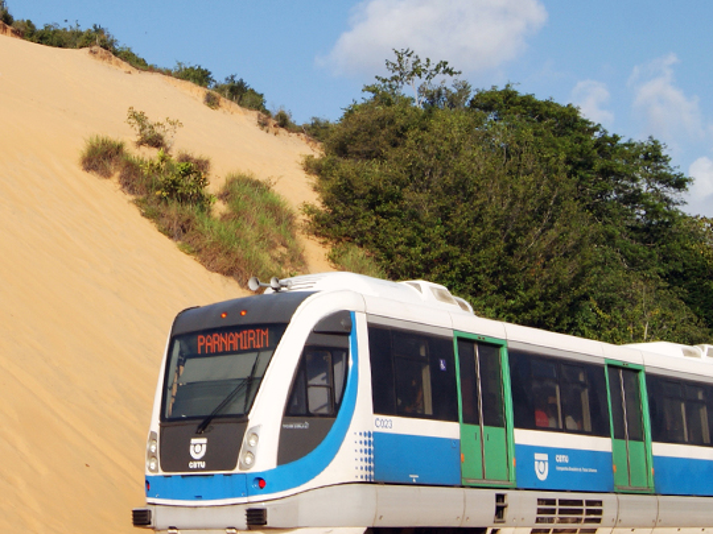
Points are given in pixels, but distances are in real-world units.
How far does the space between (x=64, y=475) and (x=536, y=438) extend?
625 cm

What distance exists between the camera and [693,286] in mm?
49399

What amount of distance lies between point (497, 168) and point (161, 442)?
22721 millimetres

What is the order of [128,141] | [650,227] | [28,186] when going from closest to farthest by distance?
[28,186] < [128,141] < [650,227]

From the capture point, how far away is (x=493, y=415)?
13717mm

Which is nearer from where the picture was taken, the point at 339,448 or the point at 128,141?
the point at 339,448

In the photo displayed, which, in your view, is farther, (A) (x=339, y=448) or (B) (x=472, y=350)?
(B) (x=472, y=350)

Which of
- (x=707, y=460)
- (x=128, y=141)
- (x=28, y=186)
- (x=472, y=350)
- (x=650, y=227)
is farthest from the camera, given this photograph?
(x=650, y=227)

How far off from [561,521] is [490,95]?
3819 cm

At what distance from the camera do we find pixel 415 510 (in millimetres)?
12385

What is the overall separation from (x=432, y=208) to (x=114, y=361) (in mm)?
13440

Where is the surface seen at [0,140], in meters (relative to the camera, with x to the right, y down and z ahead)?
(-8.82, -3.17, 28.14)

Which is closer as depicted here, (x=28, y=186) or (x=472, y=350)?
(x=472, y=350)

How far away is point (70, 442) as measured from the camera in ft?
54.2

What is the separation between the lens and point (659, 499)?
54.0 ft

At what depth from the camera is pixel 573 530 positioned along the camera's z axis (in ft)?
48.4

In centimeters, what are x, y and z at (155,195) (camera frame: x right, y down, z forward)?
(-497, -177, 2851)

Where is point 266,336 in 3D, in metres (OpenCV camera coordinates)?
(-0.94, 0.72, 12.09)

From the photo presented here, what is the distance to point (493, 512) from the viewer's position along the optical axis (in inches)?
529

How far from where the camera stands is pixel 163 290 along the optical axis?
24146 millimetres

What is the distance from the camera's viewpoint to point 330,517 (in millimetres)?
11479

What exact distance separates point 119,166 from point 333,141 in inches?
508

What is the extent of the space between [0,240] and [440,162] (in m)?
14.7
